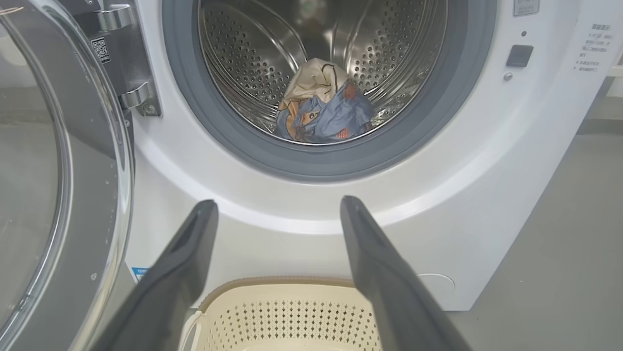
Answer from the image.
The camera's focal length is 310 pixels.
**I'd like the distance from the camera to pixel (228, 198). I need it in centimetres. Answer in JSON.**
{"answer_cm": 41.4}

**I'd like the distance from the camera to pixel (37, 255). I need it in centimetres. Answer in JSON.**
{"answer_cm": 22.8}

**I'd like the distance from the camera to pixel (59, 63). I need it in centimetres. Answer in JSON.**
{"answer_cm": 15.8}

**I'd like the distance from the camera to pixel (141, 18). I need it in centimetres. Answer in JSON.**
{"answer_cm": 27.5}

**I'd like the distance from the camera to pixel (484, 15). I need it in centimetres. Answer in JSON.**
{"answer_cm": 29.7}

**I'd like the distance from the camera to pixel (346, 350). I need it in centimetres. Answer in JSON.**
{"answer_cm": 52.8}

